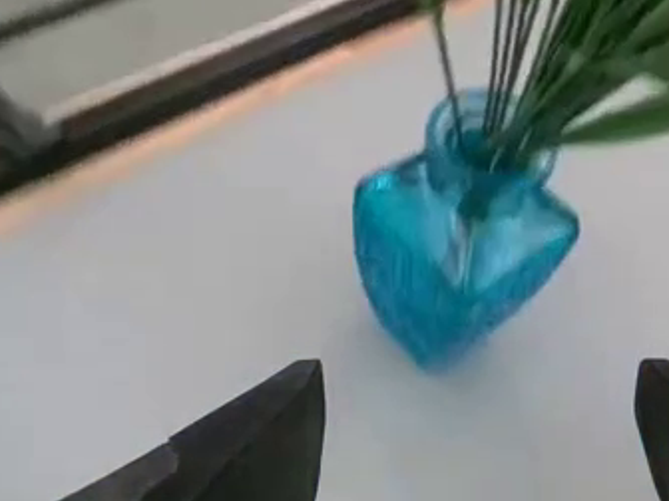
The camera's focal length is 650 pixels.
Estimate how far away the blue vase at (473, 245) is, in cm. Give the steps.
Real span: about 7.4 cm
Edge pixels: (395, 165), (527, 300)
Apparent span = sqrt((527 - 395)^2 + (300 - 165)^2) = 189 px
Distance = focal length * real span / apparent span = 650 * 7.4 / 189 = 25.4 cm
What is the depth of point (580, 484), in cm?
29.1
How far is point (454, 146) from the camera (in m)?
0.225
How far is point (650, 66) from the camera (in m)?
0.152
